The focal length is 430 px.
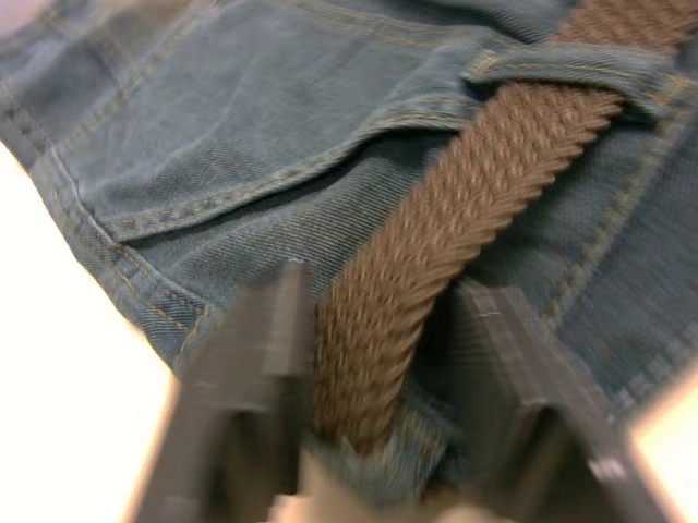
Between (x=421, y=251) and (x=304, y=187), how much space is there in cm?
5.7

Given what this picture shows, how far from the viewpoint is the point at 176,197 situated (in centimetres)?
14.9

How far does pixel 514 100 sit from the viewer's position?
96 millimetres

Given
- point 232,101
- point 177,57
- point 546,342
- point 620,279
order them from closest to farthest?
point 546,342, point 620,279, point 232,101, point 177,57

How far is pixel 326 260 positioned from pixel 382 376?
0.129 feet

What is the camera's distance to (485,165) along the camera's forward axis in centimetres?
8.8

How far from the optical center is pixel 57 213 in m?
0.19

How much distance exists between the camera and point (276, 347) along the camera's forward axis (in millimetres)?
64

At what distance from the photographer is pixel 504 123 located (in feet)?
0.30

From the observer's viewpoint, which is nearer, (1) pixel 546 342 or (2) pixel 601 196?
(1) pixel 546 342

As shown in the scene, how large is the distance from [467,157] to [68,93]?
0.797 ft

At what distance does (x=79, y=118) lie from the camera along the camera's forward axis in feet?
0.72

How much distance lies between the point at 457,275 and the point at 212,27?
0.705 ft

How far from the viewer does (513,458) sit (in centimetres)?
6.3

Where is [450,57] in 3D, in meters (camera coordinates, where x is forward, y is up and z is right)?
(0.126, 0.060, 0.030)

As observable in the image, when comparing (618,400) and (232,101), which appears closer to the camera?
(618,400)

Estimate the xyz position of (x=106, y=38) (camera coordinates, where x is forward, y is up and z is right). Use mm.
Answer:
(251, 131, -144)

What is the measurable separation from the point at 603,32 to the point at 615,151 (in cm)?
2.9

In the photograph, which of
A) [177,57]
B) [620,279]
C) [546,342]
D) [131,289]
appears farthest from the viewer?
[177,57]

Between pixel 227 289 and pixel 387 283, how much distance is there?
0.06 meters

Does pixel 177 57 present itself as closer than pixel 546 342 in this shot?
No

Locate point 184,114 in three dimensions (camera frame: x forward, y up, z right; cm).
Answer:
(18.3, 6.2, -7.0)

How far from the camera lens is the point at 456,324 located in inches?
2.99
